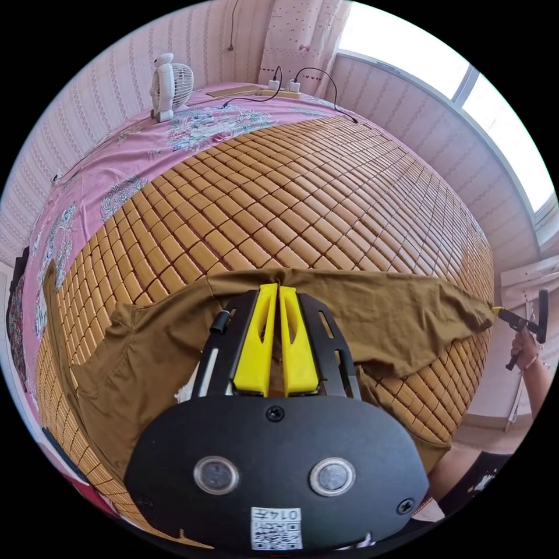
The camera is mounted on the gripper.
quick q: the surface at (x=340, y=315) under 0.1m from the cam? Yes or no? No
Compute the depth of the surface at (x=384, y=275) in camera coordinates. 206mm
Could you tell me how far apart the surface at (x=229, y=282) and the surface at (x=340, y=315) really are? 132mm
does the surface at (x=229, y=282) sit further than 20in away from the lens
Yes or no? No
